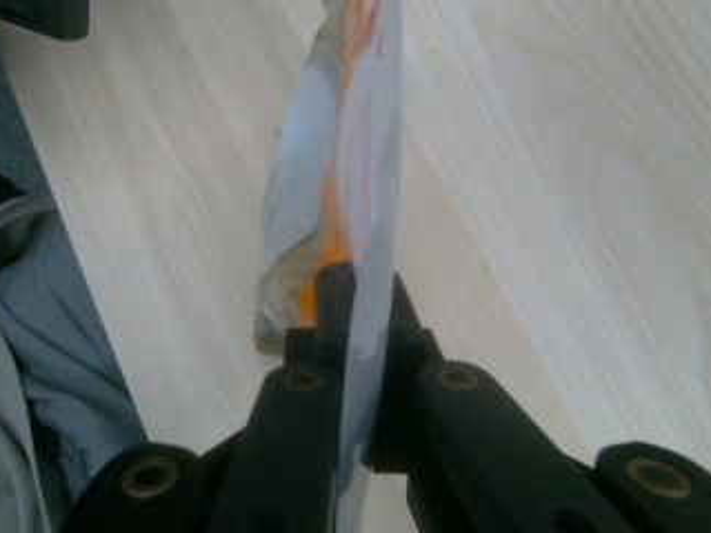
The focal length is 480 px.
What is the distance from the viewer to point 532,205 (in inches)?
8.96

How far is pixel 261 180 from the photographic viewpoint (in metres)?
0.25

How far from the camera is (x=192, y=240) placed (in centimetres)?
24.8

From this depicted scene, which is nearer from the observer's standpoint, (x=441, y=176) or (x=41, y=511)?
(x=441, y=176)

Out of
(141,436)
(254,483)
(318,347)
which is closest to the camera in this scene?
(254,483)

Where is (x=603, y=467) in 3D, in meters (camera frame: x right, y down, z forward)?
(0.029, 0.024, 0.059)

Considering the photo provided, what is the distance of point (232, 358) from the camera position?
0.788 ft

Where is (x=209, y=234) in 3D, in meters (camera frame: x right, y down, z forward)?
(-0.076, -0.017, 0.247)

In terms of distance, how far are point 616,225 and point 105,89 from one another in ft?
0.89

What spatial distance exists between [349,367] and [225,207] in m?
0.18

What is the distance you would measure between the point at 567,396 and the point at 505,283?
0.06m

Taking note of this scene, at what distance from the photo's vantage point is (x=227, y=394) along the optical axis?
239 mm

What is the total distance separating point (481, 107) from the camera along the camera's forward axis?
0.768 feet

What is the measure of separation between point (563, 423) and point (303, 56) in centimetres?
21.4

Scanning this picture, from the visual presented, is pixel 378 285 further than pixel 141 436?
No

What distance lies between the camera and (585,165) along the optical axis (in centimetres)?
22.6

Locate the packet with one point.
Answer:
(343, 223)

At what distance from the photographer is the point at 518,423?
0.212 feet
